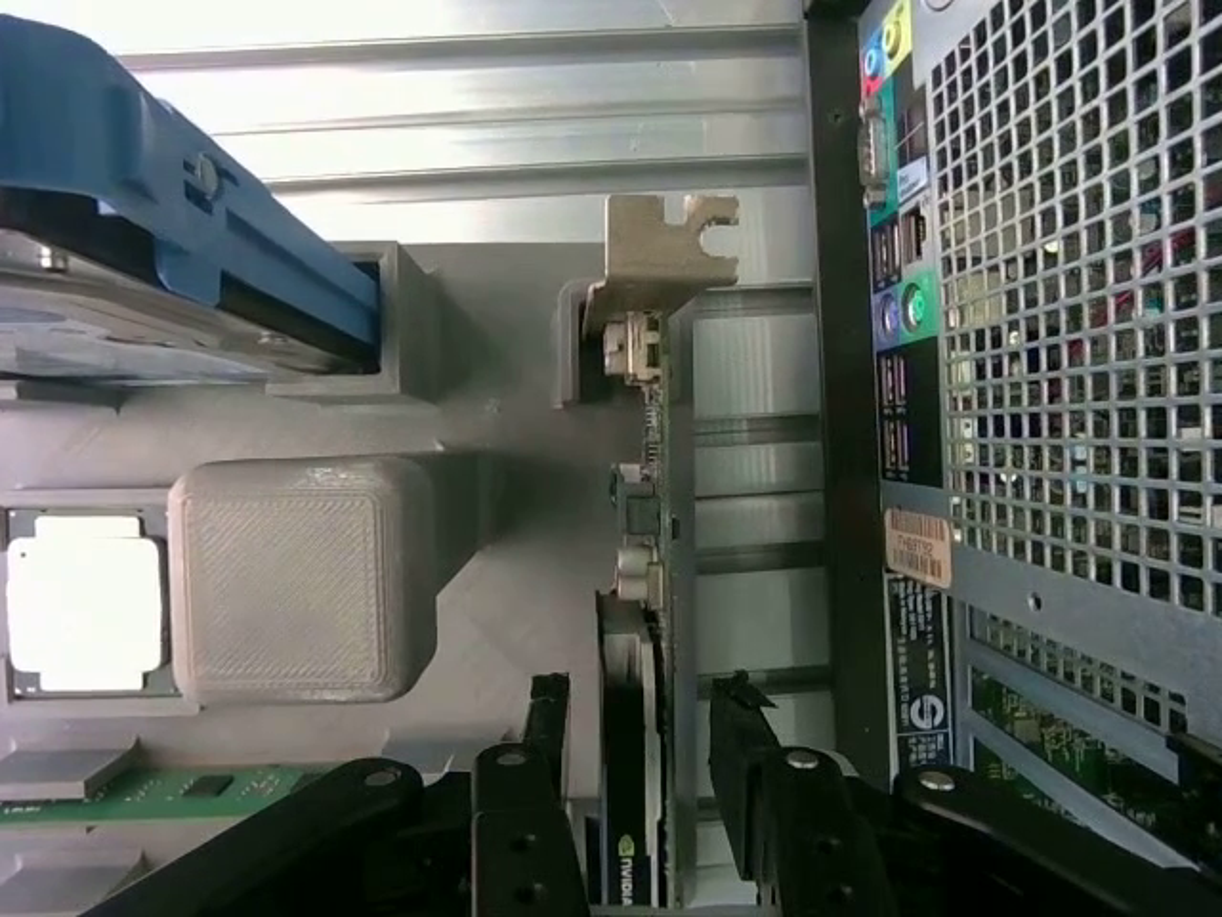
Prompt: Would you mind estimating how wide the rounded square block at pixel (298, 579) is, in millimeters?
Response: 30 mm

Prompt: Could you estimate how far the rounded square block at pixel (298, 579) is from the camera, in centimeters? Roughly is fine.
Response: 9 cm

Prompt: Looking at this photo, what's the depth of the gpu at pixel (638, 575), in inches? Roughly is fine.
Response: 6 in

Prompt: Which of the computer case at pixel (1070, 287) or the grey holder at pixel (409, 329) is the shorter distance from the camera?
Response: The computer case

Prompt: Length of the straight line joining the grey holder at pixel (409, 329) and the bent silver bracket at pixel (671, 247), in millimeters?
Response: 108 mm

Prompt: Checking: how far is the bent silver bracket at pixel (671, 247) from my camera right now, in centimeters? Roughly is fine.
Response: 11 cm

